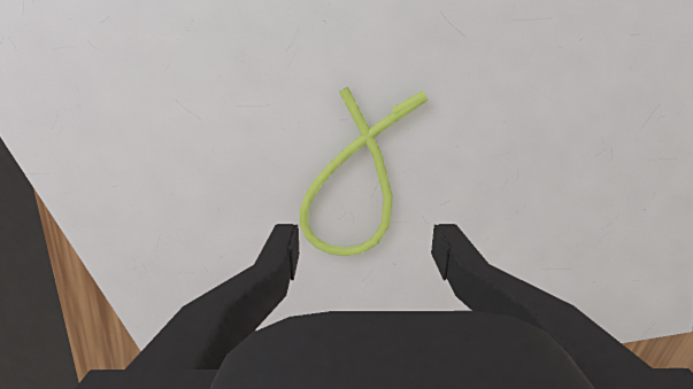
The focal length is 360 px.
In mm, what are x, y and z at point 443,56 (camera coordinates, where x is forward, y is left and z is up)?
(210, -57, 81)

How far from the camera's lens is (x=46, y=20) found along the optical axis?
0.213m

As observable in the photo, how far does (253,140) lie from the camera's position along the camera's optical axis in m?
0.235

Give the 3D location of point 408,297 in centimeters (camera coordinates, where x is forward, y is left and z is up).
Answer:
(27.6, -4.8, -8.0)

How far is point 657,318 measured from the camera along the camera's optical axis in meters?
0.271

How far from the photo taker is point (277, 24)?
208mm

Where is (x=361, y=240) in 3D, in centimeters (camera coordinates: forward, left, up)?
(25.9, -1.1, -3.4)

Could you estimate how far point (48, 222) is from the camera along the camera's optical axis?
268 mm

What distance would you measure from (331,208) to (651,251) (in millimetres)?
225

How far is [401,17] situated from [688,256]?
0.842 feet

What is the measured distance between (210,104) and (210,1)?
2.32 inches

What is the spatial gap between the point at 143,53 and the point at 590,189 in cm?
29.8

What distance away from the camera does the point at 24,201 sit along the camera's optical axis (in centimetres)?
101.4

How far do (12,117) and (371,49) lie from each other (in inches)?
9.57

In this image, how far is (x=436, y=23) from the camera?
0.204 meters

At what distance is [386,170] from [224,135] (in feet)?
0.360

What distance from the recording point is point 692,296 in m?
0.262

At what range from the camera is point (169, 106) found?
0.229m
